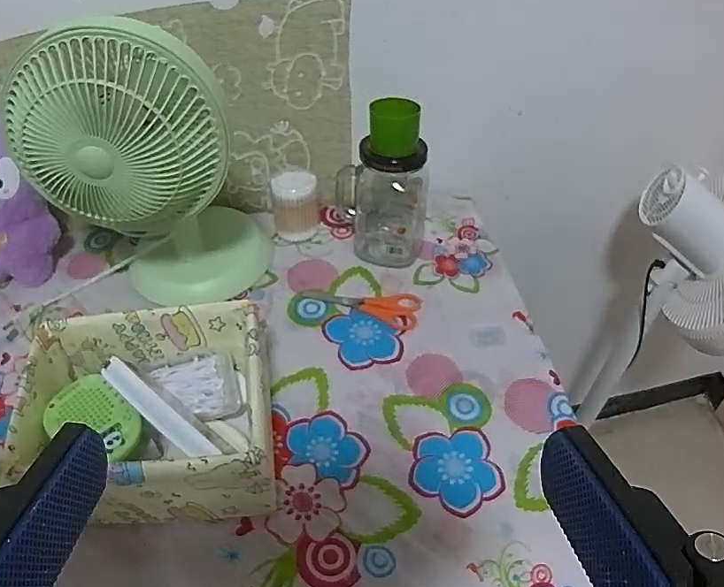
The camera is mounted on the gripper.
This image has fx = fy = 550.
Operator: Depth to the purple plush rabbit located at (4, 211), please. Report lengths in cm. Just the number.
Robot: 53.7
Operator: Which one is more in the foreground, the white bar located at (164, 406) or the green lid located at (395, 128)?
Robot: white bar
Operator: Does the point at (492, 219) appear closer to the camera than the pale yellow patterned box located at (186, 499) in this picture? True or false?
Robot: False
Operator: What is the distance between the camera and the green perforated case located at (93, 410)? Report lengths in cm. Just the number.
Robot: 39.1
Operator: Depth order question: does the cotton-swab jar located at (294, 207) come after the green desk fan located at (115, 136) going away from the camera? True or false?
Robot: True
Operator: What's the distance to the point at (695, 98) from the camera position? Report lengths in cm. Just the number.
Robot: 69.0
